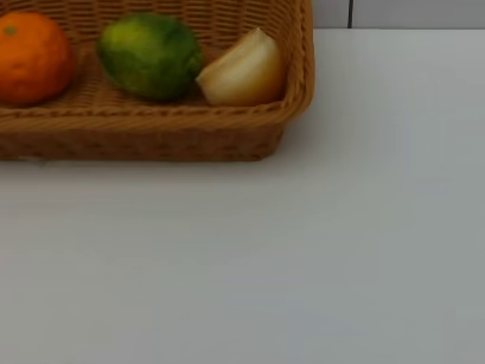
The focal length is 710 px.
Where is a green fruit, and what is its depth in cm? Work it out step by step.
Position in the image: (150, 53)
Edge pixels: (107, 26), (191, 82)
Size in the image = √((191 - 107)² + (82 - 26)²) = 101 px
Real size ≈ 7.4 cm
Distance from the camera = focal length · real size / size in the image = 710 · 7.4 / 101 = 52.0 cm
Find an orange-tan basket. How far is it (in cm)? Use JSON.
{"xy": [94, 122], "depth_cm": 48.3}
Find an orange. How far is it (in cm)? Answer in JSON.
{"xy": [23, 57], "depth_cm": 53.4}
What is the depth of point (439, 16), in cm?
67.4
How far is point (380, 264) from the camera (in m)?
0.477
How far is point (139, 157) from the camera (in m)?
0.540
